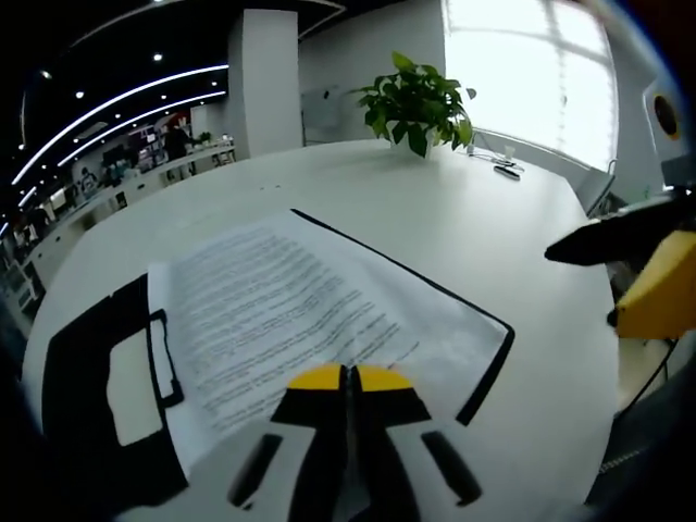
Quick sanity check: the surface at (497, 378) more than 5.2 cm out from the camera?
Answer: Yes
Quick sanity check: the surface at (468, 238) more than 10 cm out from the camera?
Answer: Yes
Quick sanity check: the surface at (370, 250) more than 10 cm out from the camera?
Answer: Yes
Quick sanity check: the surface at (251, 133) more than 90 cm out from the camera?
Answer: Yes
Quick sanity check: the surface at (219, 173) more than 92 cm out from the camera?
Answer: No
